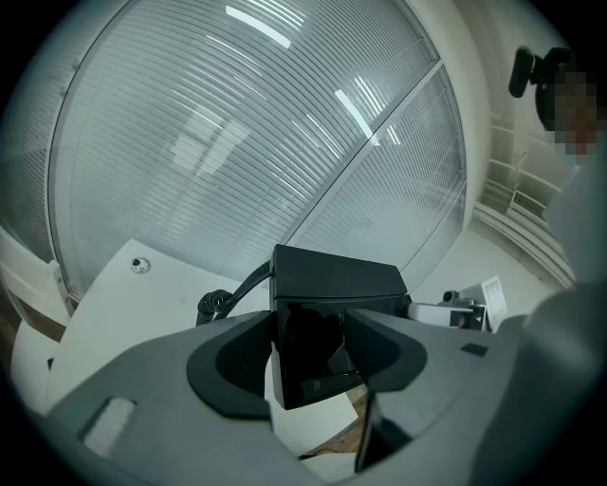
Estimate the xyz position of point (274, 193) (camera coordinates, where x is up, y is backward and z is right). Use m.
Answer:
(0.166, -0.462, -0.101)

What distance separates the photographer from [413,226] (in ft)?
2.777

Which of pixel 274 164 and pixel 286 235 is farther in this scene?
pixel 286 235

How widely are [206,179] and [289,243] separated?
1.174ft

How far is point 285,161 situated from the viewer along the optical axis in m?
0.415

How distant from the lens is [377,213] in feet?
2.169

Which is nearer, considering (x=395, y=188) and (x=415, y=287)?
(x=395, y=188)

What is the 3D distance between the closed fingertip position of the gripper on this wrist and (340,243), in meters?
0.595

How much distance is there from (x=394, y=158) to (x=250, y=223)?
668mm

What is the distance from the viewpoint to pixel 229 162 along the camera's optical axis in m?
0.360

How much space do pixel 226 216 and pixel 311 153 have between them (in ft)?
1.162

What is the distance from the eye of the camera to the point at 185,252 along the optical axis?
440mm

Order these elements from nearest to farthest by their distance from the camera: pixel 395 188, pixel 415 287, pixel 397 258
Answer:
pixel 395 188 → pixel 397 258 → pixel 415 287

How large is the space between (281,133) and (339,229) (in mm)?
439

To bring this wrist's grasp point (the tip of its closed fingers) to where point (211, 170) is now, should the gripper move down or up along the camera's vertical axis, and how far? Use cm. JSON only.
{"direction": "up", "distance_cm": 26.5}

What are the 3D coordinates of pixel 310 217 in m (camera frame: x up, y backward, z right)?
(0.091, -0.522, 0.022)

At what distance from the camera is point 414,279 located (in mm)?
1420

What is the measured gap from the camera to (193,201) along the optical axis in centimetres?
37.4

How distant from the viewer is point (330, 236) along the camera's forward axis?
2.096 feet

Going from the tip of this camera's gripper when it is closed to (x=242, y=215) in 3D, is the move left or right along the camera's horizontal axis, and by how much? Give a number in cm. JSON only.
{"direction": "left", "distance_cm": 22.1}

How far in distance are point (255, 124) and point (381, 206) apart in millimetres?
632

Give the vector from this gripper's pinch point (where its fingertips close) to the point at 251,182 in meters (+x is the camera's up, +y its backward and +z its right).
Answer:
(0.241, -0.306, -0.174)

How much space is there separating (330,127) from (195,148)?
0.416 meters

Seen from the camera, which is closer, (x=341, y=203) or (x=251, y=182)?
(x=251, y=182)

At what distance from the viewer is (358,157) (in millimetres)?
463

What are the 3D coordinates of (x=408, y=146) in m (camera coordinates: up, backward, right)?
(0.453, -0.513, 0.489)

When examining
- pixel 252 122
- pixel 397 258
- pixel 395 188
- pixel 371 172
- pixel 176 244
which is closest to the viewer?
pixel 252 122
